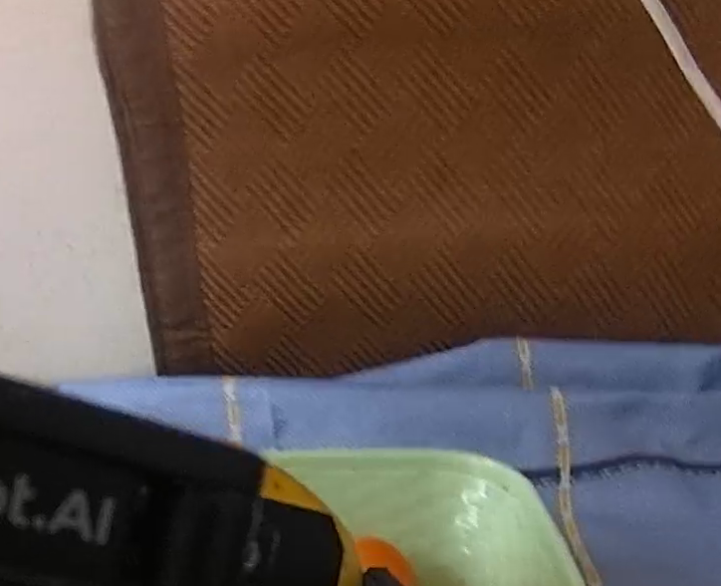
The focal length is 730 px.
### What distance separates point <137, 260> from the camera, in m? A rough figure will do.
0.41 m.

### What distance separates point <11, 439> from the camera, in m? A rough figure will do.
0.05 m.

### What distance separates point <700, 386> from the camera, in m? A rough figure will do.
0.37 m.

